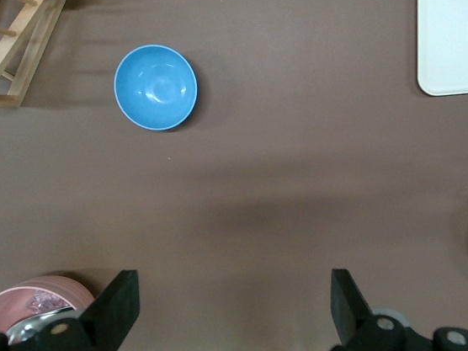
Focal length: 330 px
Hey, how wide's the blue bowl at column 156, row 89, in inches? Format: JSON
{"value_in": 5.2}

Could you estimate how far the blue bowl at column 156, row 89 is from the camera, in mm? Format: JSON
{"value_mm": 559}

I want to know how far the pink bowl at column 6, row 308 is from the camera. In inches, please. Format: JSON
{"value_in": 23.6}

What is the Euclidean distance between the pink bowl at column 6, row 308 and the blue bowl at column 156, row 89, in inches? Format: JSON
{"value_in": 19.4}

